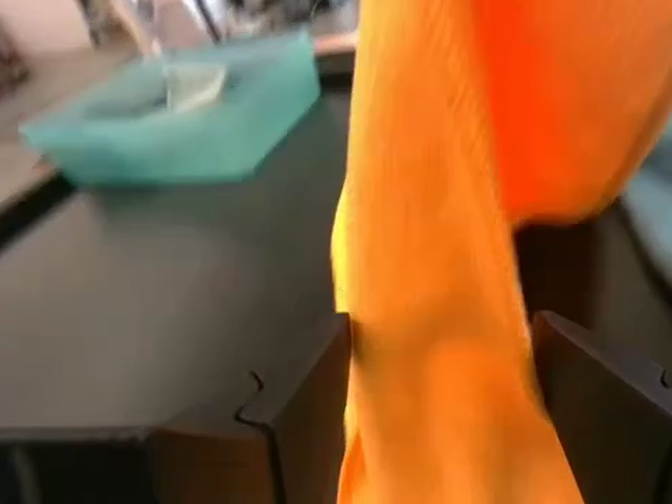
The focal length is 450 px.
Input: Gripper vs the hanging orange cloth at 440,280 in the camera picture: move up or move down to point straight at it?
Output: up
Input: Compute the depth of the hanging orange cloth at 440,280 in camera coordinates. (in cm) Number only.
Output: 10.3
